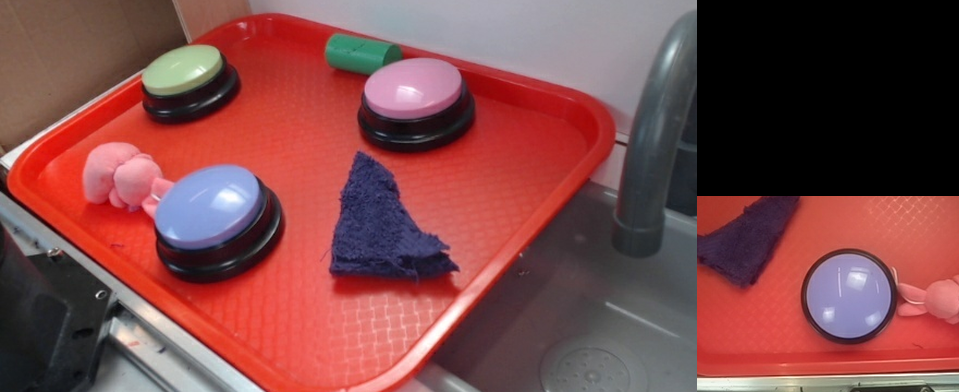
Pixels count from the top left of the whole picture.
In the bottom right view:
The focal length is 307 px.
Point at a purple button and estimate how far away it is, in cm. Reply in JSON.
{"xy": [848, 295], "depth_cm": 25.9}
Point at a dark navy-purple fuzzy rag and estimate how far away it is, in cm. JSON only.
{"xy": [744, 238], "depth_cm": 27.8}
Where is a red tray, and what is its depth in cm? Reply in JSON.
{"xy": [900, 202], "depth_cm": 29.5}
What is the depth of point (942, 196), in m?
0.297
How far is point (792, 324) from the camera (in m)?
0.286
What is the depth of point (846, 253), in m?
0.273
